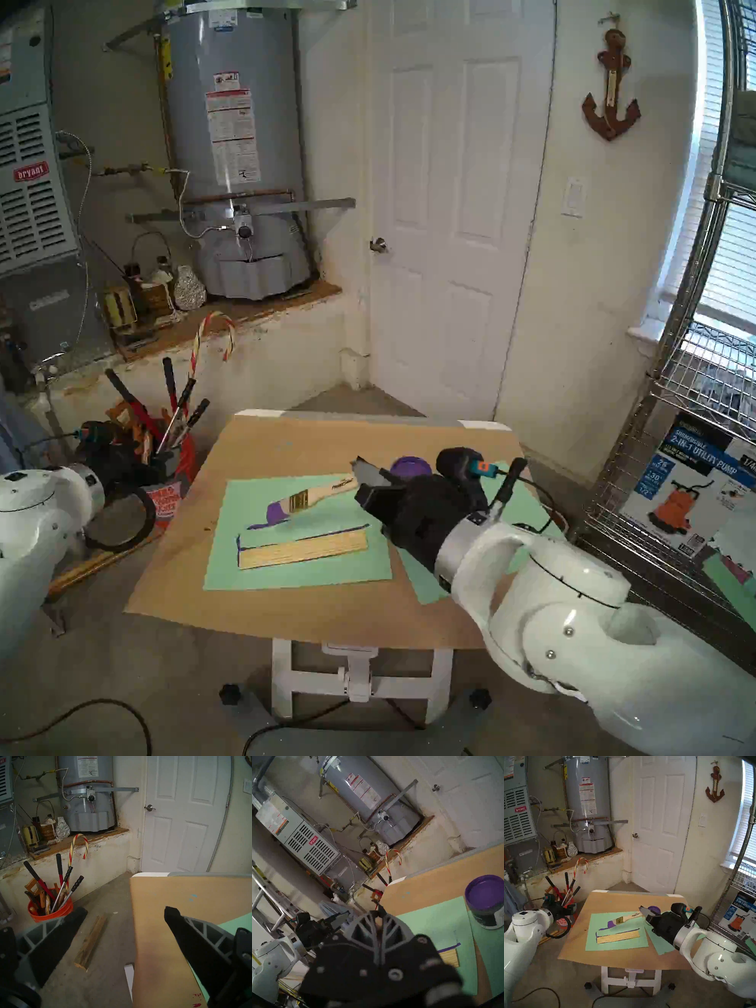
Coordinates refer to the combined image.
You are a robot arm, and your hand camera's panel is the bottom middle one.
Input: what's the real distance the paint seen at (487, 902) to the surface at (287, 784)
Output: 2644 mm
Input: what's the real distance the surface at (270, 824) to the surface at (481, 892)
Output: 1709 mm
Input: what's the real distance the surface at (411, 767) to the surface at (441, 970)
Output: 1664 mm
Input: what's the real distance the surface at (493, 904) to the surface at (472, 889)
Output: 61 mm
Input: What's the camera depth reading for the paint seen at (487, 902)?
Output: 172 mm
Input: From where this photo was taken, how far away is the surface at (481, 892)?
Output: 193 mm
